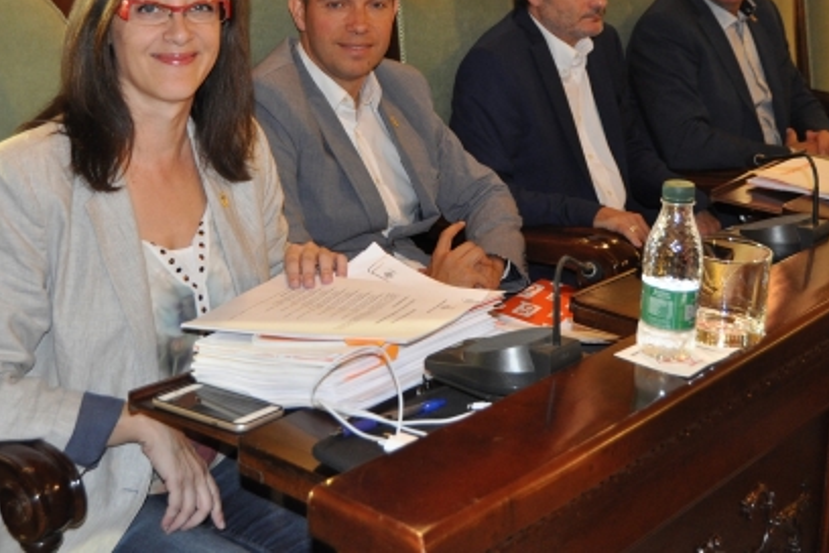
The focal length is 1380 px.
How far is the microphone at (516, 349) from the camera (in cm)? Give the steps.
Opposite edges: (440, 381), (591, 268)
Real size across the line of sight ~ 18.2 cm
Size in the image = sqrt((591 - 440)**2 + (381 - 268)**2) = 189 px
Depth = focal length * real size / size in the image = 1380 * 18.2 / 189 = 132.9 cm
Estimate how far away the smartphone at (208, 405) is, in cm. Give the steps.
Opposite edges: (151, 401), (281, 411)
Real size across the line of sight ~ 13.2 cm
Size in the image = sqrt((281 - 151)**2 + (411 - 401)**2) = 130 px
Depth = focal length * real size / size in the image = 1380 * 13.2 / 130 = 140.1 cm
